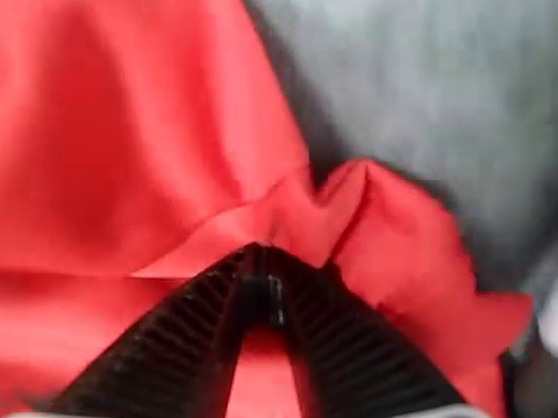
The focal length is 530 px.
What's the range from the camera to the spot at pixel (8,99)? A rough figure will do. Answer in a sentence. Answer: In camera coordinates, the spot at pixel (8,99) has a depth of 10 centimeters.
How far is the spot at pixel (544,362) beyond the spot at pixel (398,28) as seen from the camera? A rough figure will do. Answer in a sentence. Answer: In this image, the spot at pixel (544,362) is behind the spot at pixel (398,28) by roughly 3 centimeters.
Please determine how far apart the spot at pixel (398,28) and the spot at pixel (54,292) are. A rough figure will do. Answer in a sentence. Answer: A straight line from the spot at pixel (398,28) to the spot at pixel (54,292) would be 9 centimeters long.
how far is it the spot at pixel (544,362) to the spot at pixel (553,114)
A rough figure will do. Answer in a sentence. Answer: From the spot at pixel (544,362) to the spot at pixel (553,114) it is 6 centimeters.
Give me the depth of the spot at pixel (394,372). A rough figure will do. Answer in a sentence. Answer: The spot at pixel (394,372) is at a depth of 9 centimeters.
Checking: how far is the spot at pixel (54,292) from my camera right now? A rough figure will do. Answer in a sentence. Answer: The camera is separated from the spot at pixel (54,292) by 12 centimeters.
